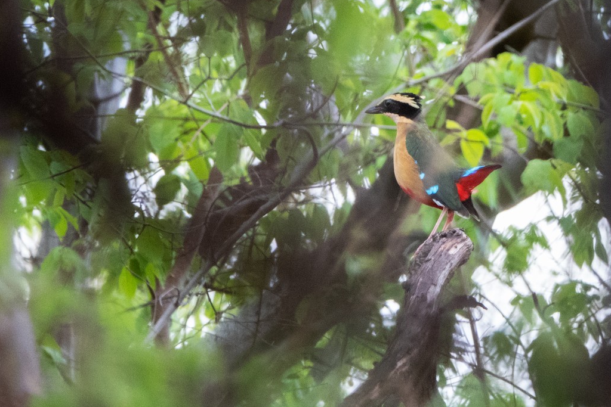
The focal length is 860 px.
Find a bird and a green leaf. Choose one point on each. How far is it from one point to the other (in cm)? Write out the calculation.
Bird: pixel (429, 162), depth ≈ 93.9 cm
Green leaf: pixel (227, 148), depth ≈ 95.8 cm
Difference in the image plane ≈ 22.4 cm
Depth difference = 95.8 - 93.9 = 1.9 cm
Distance = √(difference in the image plane² + depth difference²) = √(22.4² + 1.9²) = 22.5 cm
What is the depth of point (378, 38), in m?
1.027
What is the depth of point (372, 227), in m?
1.062
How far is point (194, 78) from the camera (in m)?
1.000
